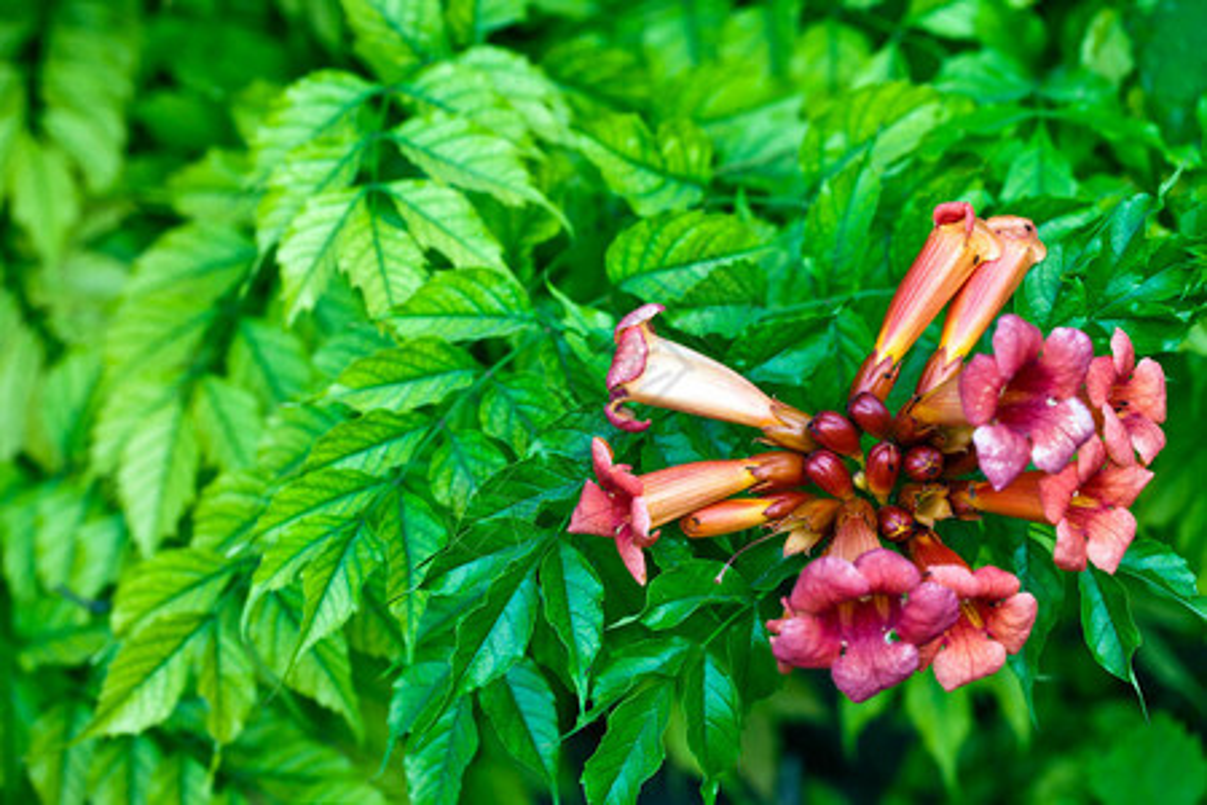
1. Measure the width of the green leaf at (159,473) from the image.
27 millimetres
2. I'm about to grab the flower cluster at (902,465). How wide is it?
155 millimetres
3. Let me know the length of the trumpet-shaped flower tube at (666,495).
62 millimetres
